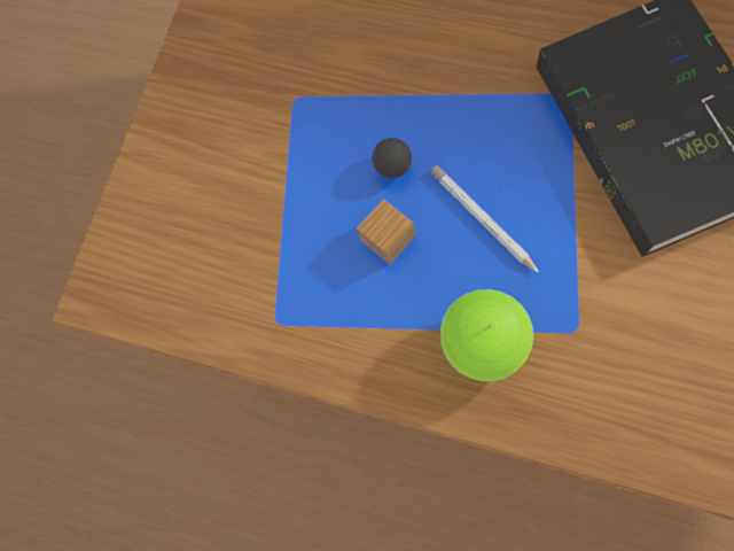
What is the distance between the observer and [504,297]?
0.586 metres

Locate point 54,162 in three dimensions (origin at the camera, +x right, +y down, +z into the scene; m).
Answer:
(-0.659, -0.238, 1.446)

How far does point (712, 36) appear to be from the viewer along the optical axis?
66.0 cm

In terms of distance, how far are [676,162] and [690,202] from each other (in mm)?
41

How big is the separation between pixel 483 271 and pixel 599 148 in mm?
157

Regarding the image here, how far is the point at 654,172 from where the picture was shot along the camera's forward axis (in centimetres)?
63.0

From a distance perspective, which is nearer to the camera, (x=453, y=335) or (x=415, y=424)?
(x=453, y=335)

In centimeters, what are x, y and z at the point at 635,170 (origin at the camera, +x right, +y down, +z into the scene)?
(24.8, -9.7, 63.3)

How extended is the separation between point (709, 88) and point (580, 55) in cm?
12.2

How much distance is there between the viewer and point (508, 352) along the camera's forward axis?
0.568 m

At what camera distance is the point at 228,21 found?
76.2cm

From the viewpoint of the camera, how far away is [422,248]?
26.35 inches

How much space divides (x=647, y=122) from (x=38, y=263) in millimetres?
1196

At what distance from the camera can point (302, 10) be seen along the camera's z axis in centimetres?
75.6

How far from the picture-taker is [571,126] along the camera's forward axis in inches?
26.76

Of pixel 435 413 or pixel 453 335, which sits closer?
pixel 453 335

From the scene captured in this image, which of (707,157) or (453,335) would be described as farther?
(707,157)

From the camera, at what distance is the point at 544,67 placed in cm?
68.6

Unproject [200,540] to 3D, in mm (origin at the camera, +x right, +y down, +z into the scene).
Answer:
(-295, 468, 1213)

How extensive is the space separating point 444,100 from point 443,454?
70.5 cm

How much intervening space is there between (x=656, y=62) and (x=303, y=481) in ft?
2.925
